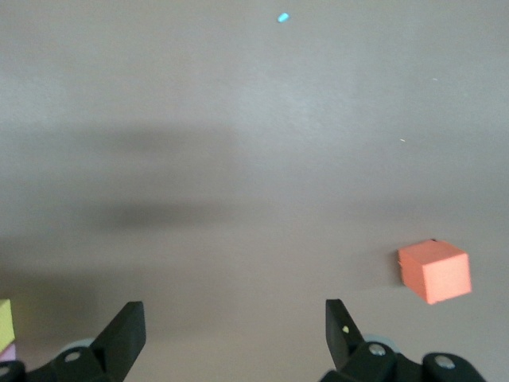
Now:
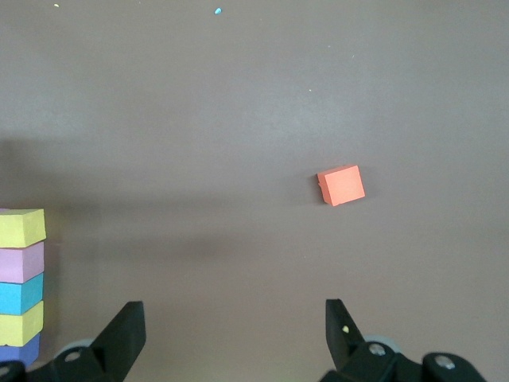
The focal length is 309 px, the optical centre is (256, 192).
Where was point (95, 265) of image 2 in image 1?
hidden
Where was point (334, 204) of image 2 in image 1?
[429, 300]
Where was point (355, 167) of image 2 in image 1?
[464, 256]
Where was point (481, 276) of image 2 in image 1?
out of view
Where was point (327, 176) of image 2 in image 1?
[425, 267]
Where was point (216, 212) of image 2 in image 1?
[262, 299]
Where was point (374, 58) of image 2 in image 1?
[491, 98]
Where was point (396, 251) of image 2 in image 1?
[479, 339]
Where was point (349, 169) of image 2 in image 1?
[455, 258]
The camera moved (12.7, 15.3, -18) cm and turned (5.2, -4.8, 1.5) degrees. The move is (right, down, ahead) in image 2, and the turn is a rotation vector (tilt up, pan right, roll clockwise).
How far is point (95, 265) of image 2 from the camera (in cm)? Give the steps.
Same point in image 1: hidden, so can't triangulate
Estimated depth: about 61.5 cm
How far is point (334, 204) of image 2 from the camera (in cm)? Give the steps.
Same point in image 1: (429, 300)
Lens distortion: small
Without the rotation = (429, 300) rotated by (-5.2, 4.8, -1.5) degrees = (476, 334)
Shift in x = 476 - 334 = 142 px
Pixels from centre = 476 - 256 = 220 px
Depth = (focal length * move right - pixels from centre * move ahead) / shift = (309 * 12.7 - 220 * (-18)) / 142 = (3924.3 - (-3960)) / 142 = 7884.3 / 142 = 55.5 cm
